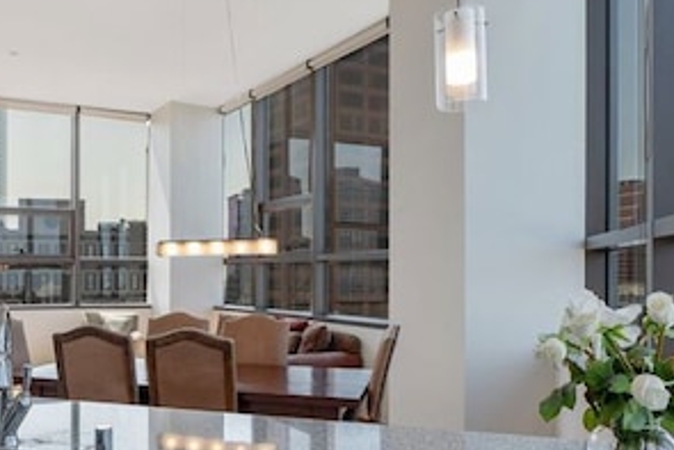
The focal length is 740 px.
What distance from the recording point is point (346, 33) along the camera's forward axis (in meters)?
5.91

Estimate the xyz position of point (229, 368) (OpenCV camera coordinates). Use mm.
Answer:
(-489, 649, 3246)

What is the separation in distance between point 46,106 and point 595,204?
20.4 ft

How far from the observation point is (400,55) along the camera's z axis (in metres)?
4.54

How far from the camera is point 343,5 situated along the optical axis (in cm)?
539

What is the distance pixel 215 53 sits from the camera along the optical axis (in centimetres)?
642

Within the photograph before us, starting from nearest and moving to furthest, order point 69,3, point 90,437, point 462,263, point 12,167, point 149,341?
point 90,437 → point 149,341 → point 462,263 → point 69,3 → point 12,167

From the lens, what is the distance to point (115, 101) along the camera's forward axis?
807 centimetres

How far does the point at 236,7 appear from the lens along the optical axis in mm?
5339

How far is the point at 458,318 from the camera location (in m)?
4.03

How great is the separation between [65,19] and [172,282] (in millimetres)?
3409

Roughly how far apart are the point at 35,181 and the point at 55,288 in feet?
4.14

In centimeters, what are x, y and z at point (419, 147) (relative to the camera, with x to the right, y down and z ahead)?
(44, -44, 436)

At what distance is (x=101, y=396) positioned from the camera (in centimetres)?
343

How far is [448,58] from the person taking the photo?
2.34 metres

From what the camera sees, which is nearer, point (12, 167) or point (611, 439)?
point (611, 439)

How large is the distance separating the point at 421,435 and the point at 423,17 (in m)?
3.03

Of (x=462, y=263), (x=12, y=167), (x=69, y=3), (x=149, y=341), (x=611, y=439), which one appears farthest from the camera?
(x=12, y=167)

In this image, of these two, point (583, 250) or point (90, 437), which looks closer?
point (90, 437)

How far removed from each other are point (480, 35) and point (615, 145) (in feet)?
6.34

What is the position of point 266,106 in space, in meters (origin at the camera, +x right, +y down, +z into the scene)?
(-0.76, -1.22, 7.64)

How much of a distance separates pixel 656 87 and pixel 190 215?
6.02 metres
